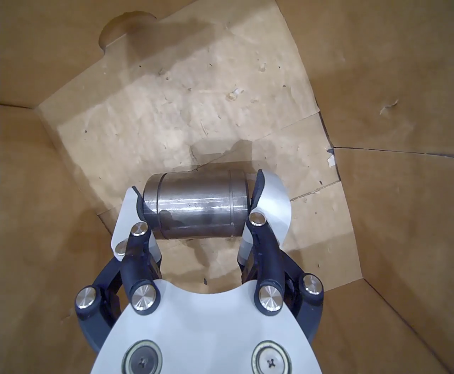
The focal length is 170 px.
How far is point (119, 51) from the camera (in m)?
0.129
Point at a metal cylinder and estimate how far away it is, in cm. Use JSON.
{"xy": [188, 204], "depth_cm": 10.8}
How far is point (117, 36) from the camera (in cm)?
11.9
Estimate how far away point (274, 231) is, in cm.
9.2
